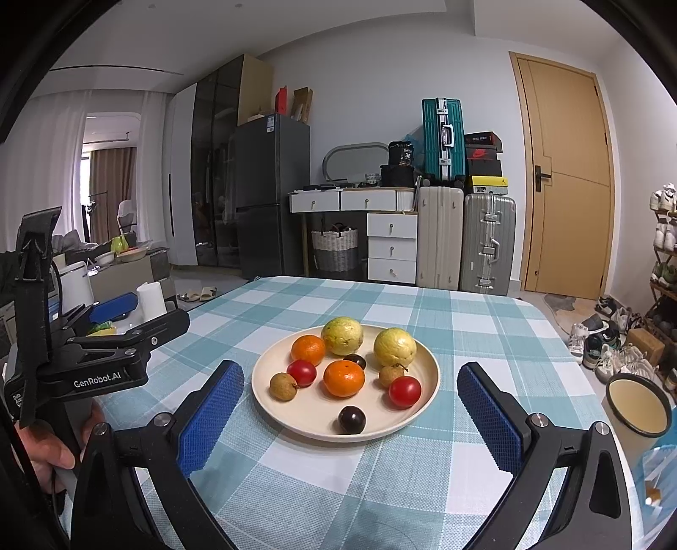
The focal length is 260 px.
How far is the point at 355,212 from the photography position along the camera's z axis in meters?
2.137

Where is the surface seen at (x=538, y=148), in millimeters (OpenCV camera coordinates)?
(1772, -1361, 1690)

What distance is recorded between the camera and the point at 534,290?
214.1 centimetres

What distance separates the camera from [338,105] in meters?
2.163

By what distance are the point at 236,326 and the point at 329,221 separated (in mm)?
1949

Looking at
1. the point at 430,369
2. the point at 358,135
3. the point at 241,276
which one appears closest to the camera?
the point at 430,369

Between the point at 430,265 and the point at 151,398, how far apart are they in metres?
1.926

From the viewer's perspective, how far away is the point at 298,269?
8.096ft

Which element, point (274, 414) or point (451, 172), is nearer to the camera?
point (274, 414)

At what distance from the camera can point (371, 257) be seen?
6.793ft

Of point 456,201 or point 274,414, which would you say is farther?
point 456,201

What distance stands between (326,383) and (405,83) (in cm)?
274.0

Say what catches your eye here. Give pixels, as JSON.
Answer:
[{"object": "cream plate", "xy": [296, 423]}, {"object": "dark-rimmed cup", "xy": [639, 404]}]

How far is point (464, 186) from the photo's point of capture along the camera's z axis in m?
1.761

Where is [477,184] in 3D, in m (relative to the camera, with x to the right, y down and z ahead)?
(0.965, -0.821, 1.686)

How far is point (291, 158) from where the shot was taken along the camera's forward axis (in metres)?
2.145

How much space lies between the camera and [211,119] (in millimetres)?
2281

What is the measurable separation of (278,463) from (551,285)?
9.292 ft
